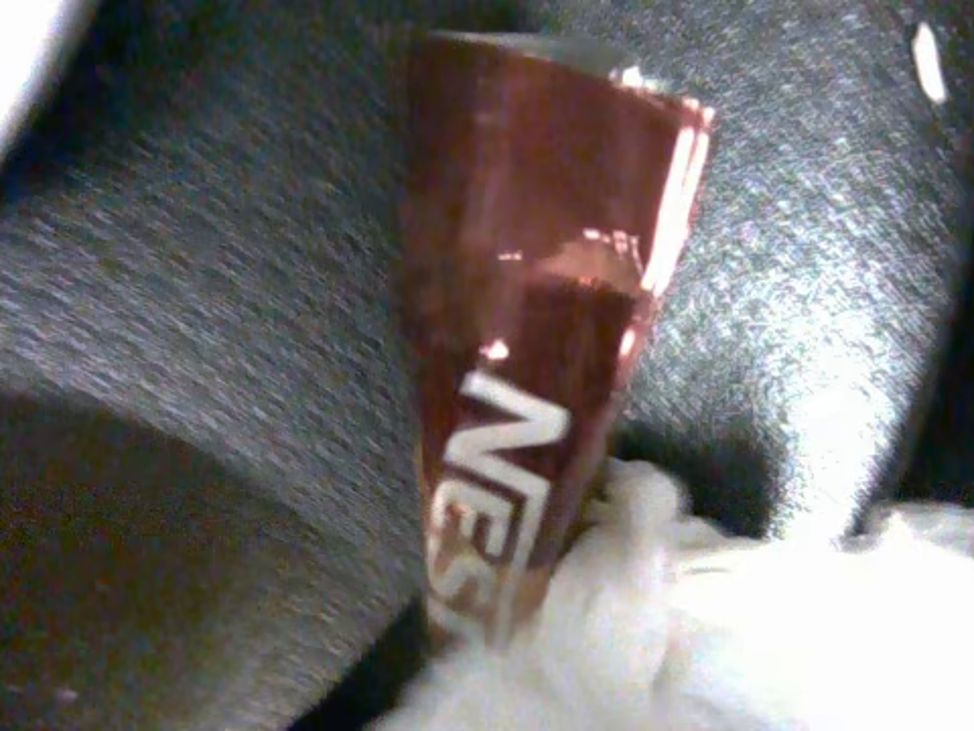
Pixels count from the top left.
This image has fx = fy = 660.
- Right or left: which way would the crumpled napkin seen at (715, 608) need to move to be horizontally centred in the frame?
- Left.
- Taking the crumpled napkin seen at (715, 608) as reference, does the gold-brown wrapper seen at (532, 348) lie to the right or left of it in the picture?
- Left.
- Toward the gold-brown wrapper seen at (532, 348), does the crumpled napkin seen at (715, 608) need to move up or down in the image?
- Up.
